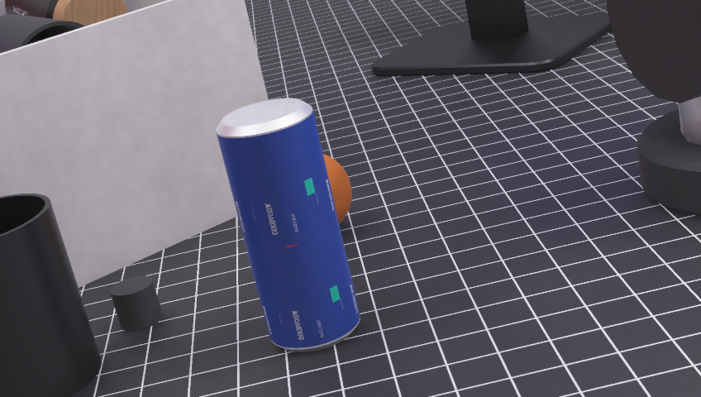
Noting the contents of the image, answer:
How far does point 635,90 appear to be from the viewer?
0.945 meters

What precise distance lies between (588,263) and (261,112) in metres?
0.212

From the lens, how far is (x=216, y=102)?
834 millimetres

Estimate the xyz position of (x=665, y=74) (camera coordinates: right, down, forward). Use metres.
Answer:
(0.190, -0.075, 0.680)

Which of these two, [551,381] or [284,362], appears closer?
[551,381]

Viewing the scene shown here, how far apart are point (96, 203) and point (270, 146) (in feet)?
0.819

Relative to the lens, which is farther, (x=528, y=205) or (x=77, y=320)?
(x=528, y=205)

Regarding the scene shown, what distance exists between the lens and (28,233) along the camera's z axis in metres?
0.608

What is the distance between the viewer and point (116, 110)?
787 millimetres

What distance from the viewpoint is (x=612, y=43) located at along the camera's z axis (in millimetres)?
1099

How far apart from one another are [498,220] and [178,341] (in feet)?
0.736

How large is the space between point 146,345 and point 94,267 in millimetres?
136

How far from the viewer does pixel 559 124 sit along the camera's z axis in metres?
0.904

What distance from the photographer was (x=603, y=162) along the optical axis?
805mm

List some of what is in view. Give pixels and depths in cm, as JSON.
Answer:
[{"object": "monitor", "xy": [495, 43], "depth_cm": 115.5}, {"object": "can", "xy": [289, 223], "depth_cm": 59.6}]

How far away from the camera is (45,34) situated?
0.885m

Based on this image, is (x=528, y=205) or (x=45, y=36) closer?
(x=528, y=205)

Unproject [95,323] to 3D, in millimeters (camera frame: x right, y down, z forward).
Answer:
(-164, 81, 725)
